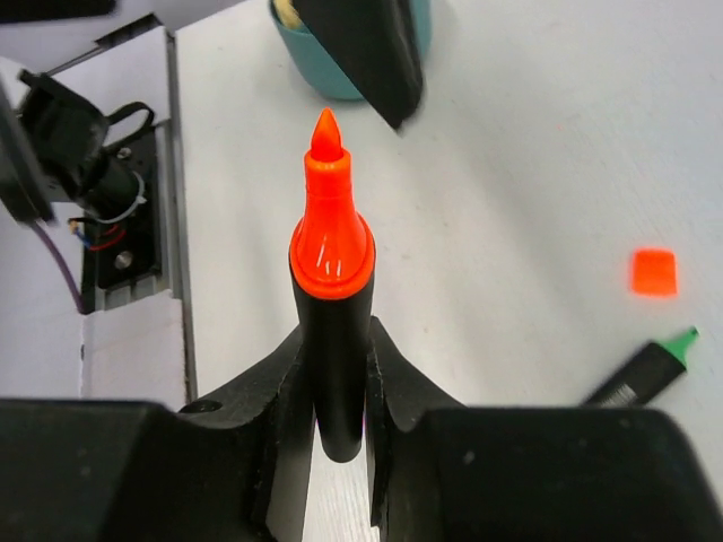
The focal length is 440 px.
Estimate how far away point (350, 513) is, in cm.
30.9
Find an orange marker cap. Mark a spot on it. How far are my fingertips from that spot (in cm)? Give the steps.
Where the fingertips would meet: pixel (343, 326), depth ~ 14.9 cm
Orange marker cap: pixel (653, 276), depth ~ 31.0 cm
Ahead = object depth - fingertip depth = 31.0 - 14.9 = 16.1 cm
Right of the fingertips ~ 21.3 cm
Down from the fingertips ~ -1.8 cm
Straight-line distance = sqrt(ahead**2 + right**2 + down**2) = sqrt(16.1**2 + 21.3**2 + (-1.8)**2) = 26.8 cm
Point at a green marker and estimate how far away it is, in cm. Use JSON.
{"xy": [659, 361], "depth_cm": 28.3}
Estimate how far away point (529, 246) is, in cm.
35.2
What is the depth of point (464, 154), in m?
0.403
